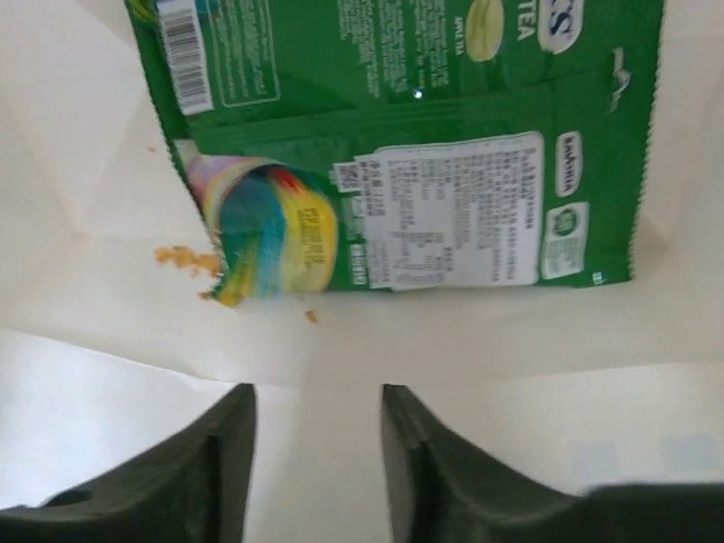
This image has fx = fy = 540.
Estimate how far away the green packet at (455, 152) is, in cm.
19.1
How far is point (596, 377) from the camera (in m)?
0.197
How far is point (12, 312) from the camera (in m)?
0.261
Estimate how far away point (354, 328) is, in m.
0.223
